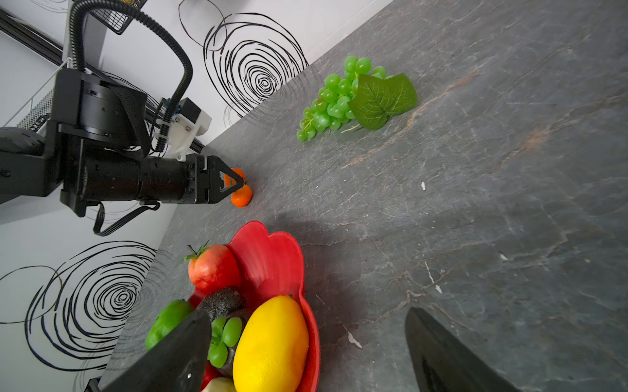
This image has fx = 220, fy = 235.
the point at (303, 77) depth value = 523 millimetres
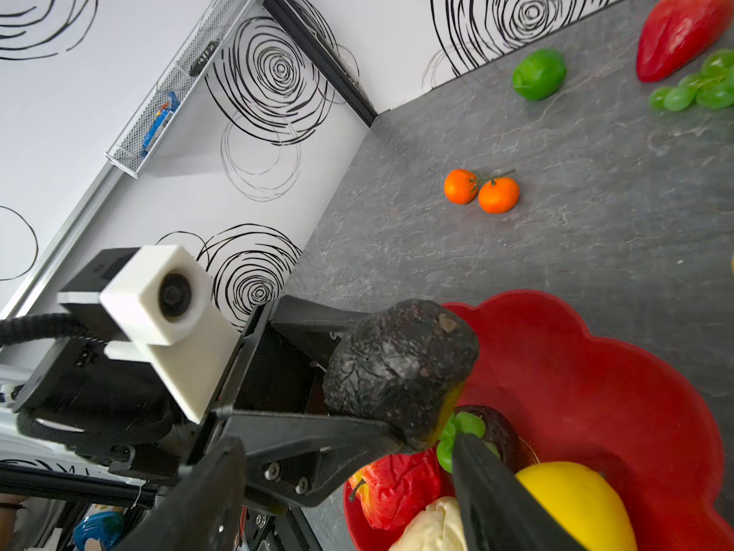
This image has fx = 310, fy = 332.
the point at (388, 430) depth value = 122 millimetres
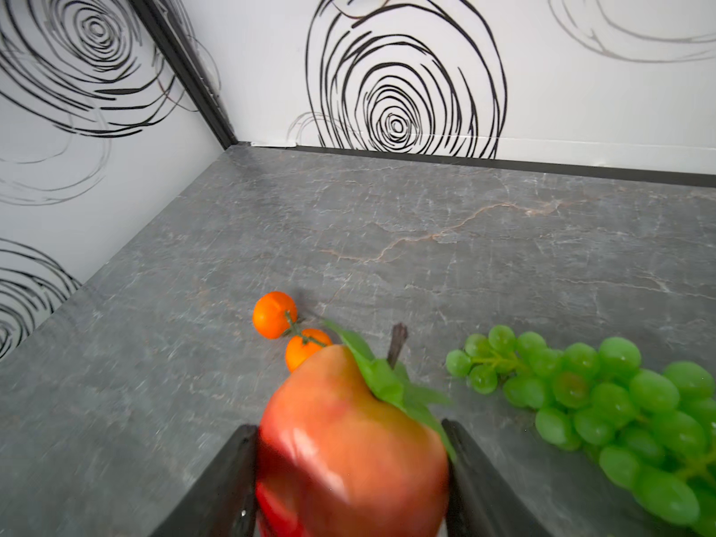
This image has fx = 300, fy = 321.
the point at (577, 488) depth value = 187 millimetres
